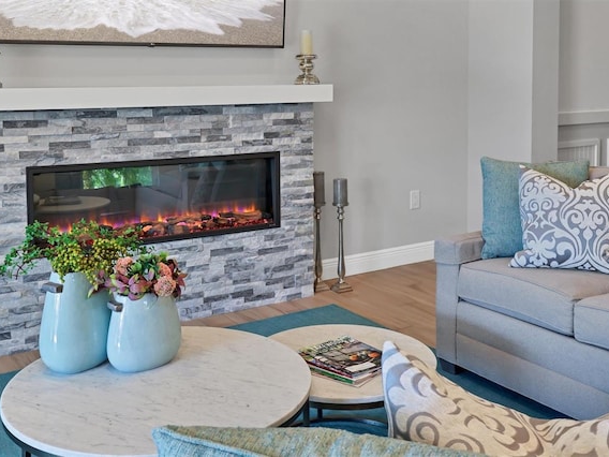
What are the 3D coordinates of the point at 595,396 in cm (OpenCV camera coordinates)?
(96, 55, 248)

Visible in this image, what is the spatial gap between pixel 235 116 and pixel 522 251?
177 centimetres

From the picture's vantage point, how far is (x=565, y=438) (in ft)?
3.65

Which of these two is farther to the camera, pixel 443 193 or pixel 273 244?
pixel 443 193

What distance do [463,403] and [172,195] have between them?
3.09 meters

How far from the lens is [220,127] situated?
3959mm

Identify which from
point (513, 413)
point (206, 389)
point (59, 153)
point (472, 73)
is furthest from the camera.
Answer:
point (472, 73)

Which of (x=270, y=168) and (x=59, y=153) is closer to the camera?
(x=59, y=153)

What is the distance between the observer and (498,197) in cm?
308

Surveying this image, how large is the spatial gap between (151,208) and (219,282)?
54cm

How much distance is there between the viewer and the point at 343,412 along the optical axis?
8.98ft

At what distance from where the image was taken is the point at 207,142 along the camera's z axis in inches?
155

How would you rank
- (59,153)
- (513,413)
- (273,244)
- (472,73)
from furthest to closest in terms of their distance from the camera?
(472,73), (273,244), (59,153), (513,413)

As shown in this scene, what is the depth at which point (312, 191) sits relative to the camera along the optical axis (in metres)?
4.31

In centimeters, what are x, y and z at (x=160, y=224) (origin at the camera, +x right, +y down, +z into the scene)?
(-76, -2, 394)

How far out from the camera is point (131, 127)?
370cm

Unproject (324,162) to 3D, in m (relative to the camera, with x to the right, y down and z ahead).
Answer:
(0.12, -0.41, 4.60)

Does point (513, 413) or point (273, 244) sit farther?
point (273, 244)

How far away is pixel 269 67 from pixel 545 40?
1.80 metres

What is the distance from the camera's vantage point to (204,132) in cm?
391

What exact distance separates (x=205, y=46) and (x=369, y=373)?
2.43 m

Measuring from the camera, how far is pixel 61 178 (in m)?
3.62

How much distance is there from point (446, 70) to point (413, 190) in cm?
85
